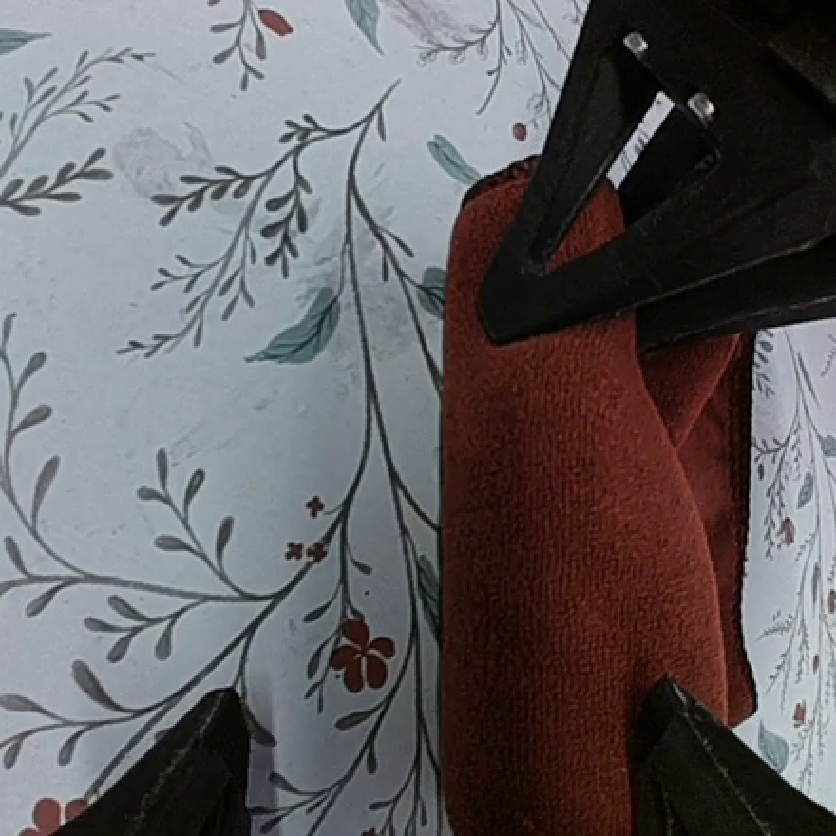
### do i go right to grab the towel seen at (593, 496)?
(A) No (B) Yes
B

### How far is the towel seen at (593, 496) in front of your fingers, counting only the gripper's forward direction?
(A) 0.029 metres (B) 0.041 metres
A

